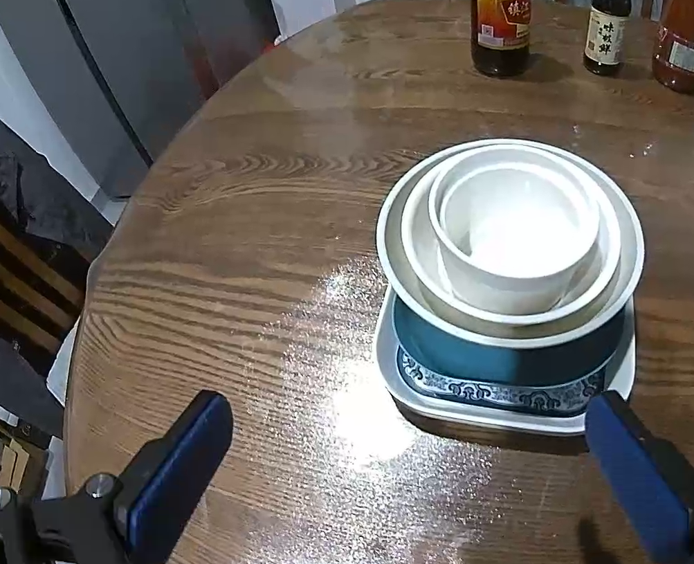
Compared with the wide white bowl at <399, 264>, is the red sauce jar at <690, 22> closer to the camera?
No.
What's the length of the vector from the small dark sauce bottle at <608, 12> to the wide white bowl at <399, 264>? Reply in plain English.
About 0.364m.
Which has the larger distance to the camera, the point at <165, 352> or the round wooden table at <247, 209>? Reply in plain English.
The round wooden table at <247, 209> sits farther back.
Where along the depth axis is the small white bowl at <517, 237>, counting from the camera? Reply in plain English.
0.214m or so.
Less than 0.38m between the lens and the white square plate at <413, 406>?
Yes.
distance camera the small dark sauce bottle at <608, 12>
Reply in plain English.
Maybe 0.303m.
